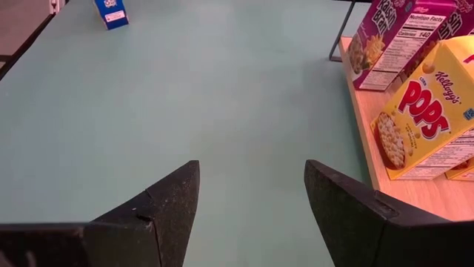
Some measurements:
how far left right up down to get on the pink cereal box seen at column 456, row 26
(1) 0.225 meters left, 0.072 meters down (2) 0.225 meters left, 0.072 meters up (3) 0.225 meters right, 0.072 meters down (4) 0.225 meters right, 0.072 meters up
(4) 0.225 meters right, 0.072 meters up
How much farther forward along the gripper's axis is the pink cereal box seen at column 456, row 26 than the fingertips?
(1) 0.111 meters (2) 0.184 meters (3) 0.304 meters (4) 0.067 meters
(2) 0.184 meters
